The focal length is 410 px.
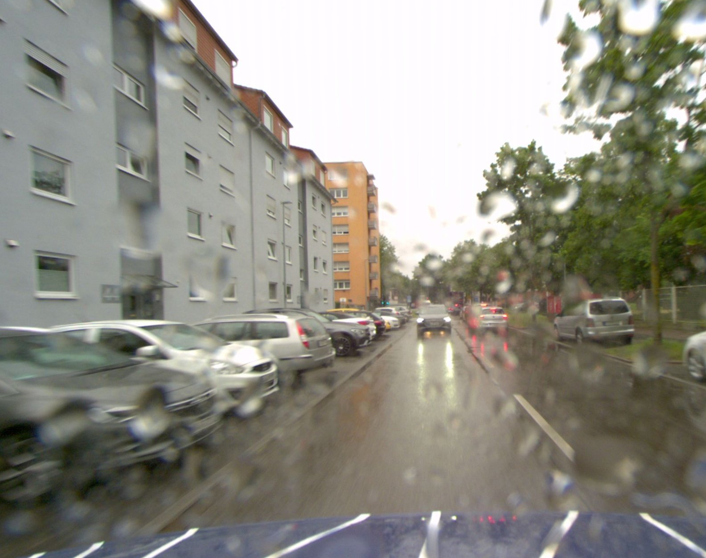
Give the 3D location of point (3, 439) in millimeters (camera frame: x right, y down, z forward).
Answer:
(-2693, 1293, 3795)

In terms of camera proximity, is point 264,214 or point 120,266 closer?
point 120,266

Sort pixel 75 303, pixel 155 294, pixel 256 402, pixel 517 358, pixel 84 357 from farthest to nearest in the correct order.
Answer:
pixel 155 294, pixel 75 303, pixel 517 358, pixel 256 402, pixel 84 357

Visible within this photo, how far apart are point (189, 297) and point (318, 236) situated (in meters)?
19.8

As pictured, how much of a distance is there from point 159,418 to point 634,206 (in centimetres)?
2440

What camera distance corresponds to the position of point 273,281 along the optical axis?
2774 cm

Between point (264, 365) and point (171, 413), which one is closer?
point (171, 413)

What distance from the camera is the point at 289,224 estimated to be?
3095cm

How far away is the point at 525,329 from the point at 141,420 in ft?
71.8

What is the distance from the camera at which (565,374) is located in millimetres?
8297

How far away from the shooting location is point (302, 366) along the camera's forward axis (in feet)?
26.9

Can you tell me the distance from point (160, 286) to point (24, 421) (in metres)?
13.3

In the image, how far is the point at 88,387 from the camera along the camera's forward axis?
15.3ft

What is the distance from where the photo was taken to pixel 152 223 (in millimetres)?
17588

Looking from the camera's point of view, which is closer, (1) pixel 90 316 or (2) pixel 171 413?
(2) pixel 171 413

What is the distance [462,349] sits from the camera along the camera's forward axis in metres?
14.2

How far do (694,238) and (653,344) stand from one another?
3096 mm

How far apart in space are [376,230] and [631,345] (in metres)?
62.7

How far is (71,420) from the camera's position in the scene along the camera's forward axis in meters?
3.90

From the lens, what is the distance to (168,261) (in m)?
17.9

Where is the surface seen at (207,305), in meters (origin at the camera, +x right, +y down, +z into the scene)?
(-6.31, 1.31, 20.27)

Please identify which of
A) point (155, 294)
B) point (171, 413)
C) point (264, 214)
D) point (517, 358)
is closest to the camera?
point (171, 413)

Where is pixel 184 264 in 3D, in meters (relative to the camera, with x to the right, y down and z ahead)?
(-6.68, -0.51, 18.82)
